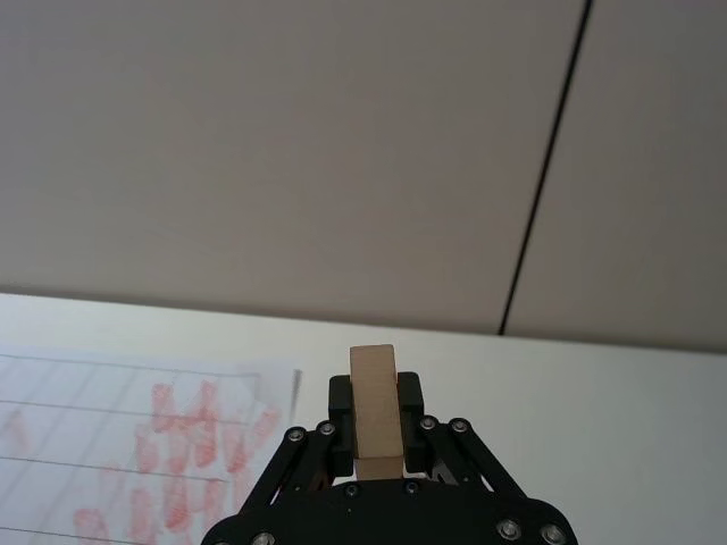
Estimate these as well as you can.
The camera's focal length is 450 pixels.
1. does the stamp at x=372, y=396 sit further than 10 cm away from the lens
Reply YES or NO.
YES
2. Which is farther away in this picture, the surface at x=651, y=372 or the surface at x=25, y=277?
surface at x=25, y=277
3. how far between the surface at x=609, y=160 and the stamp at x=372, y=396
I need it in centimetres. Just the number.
19.8
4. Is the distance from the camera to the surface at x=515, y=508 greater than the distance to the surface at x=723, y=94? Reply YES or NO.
NO
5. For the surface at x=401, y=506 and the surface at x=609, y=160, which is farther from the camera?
surface at x=609, y=160
